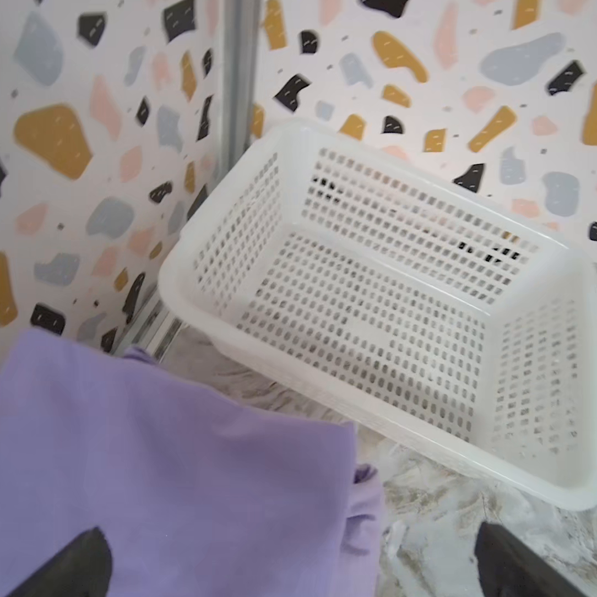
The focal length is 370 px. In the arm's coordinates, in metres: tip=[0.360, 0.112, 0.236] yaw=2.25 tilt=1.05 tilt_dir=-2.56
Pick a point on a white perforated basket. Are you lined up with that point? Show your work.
White perforated basket: pixel (346, 272)
Where the gripper would land if lowered straight down: (256, 573)
Gap right in the image ≈ 0.102 m
Gap up in the image ≈ 0.286 m
Image right, in the arm's axes = (cos(yaw), sin(yaw)) = (cos(2.25), sin(2.25)) = (-0.628, 0.778)
Image up, in the arm's axes = (-sin(yaw), cos(yaw)) = (-0.778, -0.628)
Move = gap right × image right + gap up × image up = 0.102 × (-0.628, 0.778) + 0.286 × (-0.778, -0.628) = (-0.287, -0.100) m
Goal = tip + move = (0.360, 0.112) + (-0.287, -0.100) = (0.073, 0.012) m
Length of the move = √((-0.287)² + (-0.100)²) = 0.304 m
Lined up (within 0.02 m)? 0.304 ≥ 0.02, so no
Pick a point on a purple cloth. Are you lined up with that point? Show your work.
Purple cloth: pixel (77, 465)
Where the gripper would land if lowered straight down: (256, 573)
Gap right in the image ≈ -0.090 m
Gap up in the image ≈ 0.044 m
Image right, in the arm's axes = (cos(yaw), sin(yaw)) = (cos(2.25), sin(2.25)) = (-0.628, 0.778)
Image up, in the arm's axes = (-sin(yaw), cos(yaw)) = (-0.778, -0.628)
Move = gap right × image right + gap up × image up = -0.090 × (-0.628, 0.778) + 0.044 × (-0.778, -0.628) = (0.022, -0.098) m
Goal = tip + move = (0.360, 0.112) + (0.022, -0.098) = (0.382, 0.014) m
Length of the move = √(0.022² + (-0.098)²) = 0.100 m
Lined up (within 0.02 m)? 0.100 ≥ 0.02, so no
